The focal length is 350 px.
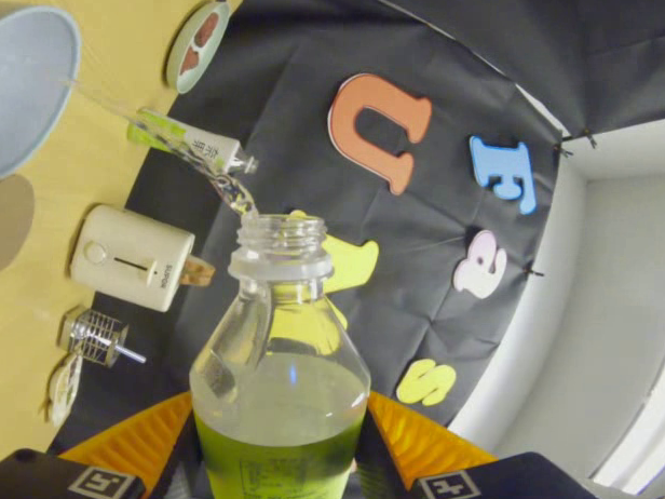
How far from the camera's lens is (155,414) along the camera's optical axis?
0.106 metres

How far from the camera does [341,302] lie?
880 millimetres

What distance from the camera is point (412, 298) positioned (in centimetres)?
96.8

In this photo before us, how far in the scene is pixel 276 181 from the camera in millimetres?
748

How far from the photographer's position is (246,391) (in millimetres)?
98

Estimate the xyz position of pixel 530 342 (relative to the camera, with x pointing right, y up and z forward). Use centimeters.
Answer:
(84.8, -43.6, 124.0)

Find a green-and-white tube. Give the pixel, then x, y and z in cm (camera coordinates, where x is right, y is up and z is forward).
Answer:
(195, 138), at (-19.4, 18.7, 45.6)

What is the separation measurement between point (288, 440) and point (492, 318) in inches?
46.78

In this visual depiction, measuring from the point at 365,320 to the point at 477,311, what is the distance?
43.6 centimetres

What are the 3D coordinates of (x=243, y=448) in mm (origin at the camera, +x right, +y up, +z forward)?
(-27, -75, 93)

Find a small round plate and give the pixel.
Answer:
(197, 46)

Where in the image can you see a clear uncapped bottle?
(280,376)

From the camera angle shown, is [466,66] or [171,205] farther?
[466,66]

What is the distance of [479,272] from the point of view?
1054mm

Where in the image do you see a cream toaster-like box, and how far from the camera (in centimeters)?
(132, 256), 43.8 centimeters

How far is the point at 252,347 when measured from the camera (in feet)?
0.337

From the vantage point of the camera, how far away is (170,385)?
729mm

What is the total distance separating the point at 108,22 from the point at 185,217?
1.618 feet

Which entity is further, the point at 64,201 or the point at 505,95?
the point at 505,95

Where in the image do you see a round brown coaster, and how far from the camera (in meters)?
(0, 225), 0.240 meters

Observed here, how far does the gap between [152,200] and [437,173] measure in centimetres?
72.3

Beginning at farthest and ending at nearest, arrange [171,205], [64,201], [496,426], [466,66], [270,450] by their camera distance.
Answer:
[496,426], [466,66], [171,205], [64,201], [270,450]
